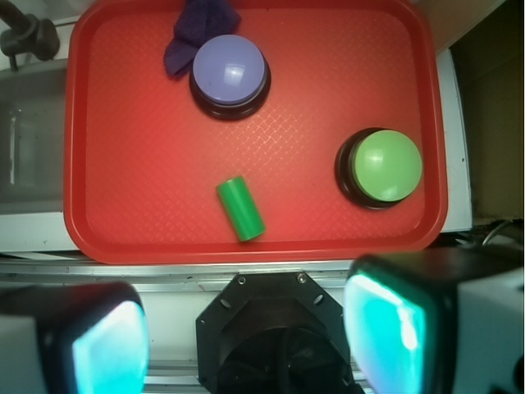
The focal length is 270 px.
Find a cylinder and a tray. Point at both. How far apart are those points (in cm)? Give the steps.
Cylinder: pixel (239, 208), depth ≈ 26.9 cm
Tray: pixel (123, 163), depth ≈ 28.9 cm
Gap in the image plane ≈ 13.6 cm
Depth gap = 28.9 − 26.9 = 2.0 cm
Distance = √(gap in the image plane² + depth gap²) = √(13.6² + 2.0²) = 13.7 cm
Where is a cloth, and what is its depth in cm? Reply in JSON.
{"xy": [193, 32], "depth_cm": 27.6}
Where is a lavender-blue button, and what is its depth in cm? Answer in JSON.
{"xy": [230, 74], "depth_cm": 25.6}
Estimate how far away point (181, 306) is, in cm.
28.5
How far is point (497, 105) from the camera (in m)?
0.270
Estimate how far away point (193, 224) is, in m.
0.289
